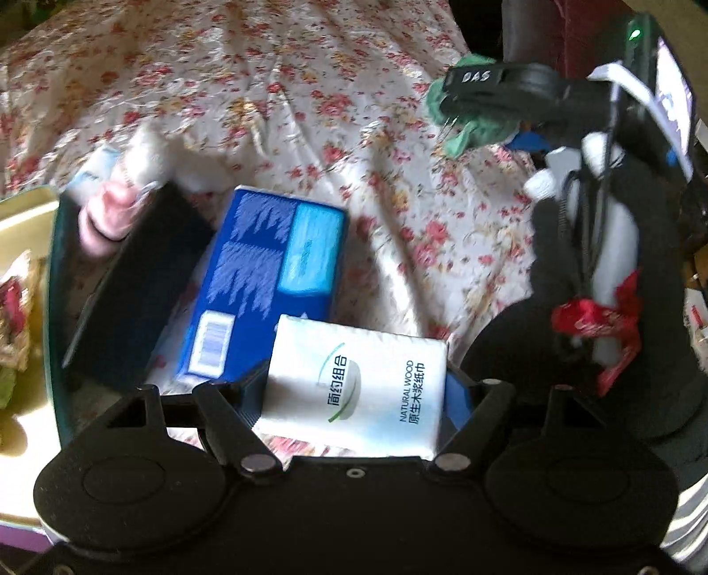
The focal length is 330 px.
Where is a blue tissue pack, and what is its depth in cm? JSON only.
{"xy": [261, 283], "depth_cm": 21.2}
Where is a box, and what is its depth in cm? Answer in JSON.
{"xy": [132, 283], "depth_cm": 19.7}
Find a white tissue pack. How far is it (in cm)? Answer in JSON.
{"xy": [354, 380], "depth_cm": 12.0}
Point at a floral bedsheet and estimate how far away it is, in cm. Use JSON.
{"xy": [275, 89], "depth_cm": 34.0}
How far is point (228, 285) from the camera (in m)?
0.206
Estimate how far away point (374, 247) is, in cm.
28.8
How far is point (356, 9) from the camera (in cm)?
47.5
